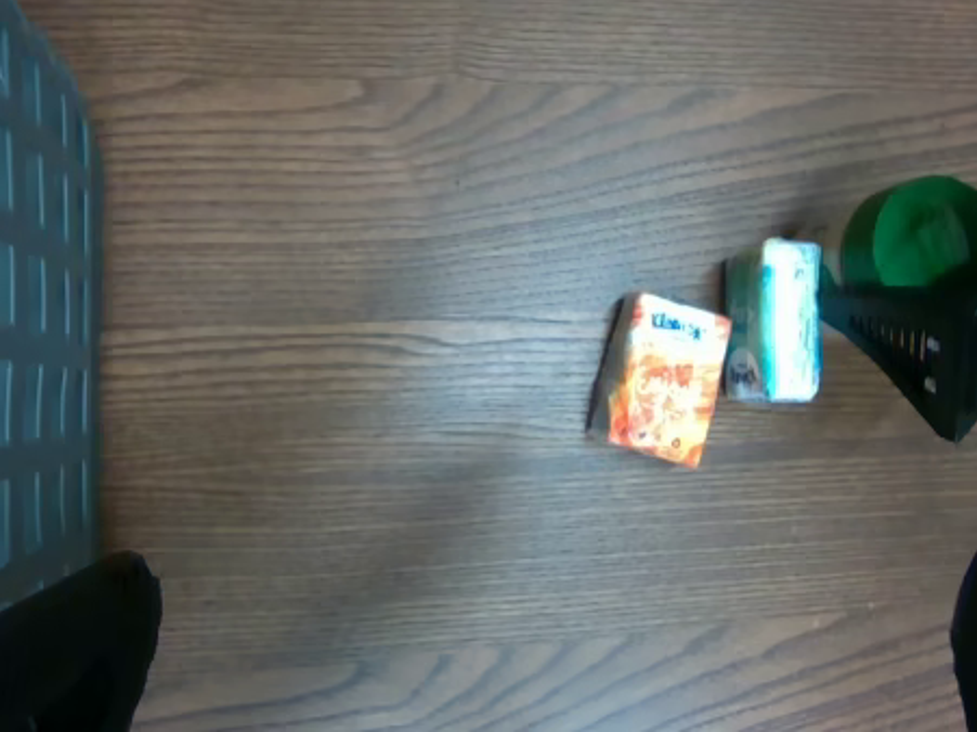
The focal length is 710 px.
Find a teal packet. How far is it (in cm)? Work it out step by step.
Pixel: (772, 273)
Edge pixels: (772, 239), (772, 401)
Apparent size = 401 - 239 = 162 px
True size ~ 7.5 cm
Distance = focal length * true size / apparent size = 710 * 7.5 / 162 = 32.9 cm
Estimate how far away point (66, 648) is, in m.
0.082
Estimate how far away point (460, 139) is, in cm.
35.7
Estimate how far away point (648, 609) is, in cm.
35.5
